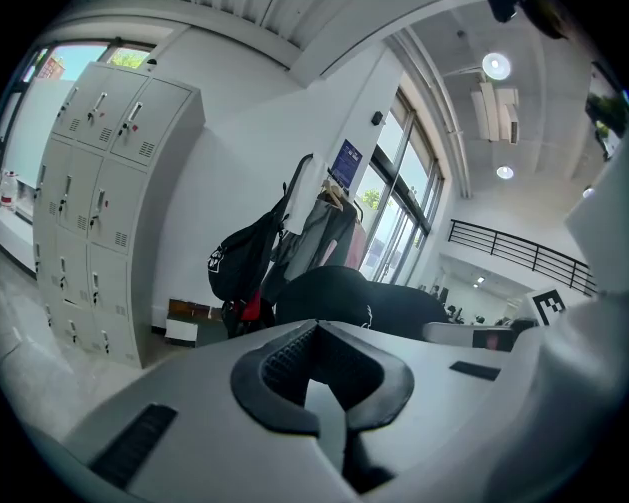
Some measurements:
- Compute the norm of the vector from the surface at (x=279, y=132) to the cap at (x=345, y=300).
A. 137 cm
B. 240 cm
- A
- Compute the norm of the vector from the surface at (x=336, y=227) to the surface at (x=250, y=209).
A. 43 cm
B. 71 cm
- B
- Compute the norm of the vector from the surface at (x=438, y=136) to the surface at (x=303, y=128).
A. 723 cm
B. 360 cm
- B
